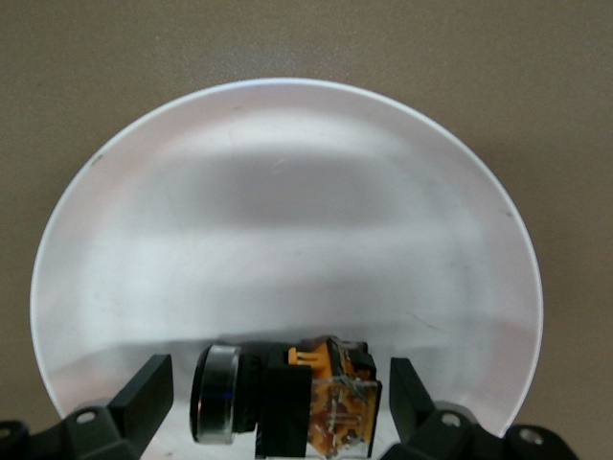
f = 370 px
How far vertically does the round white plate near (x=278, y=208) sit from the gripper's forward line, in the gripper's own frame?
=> 71 millimeters up
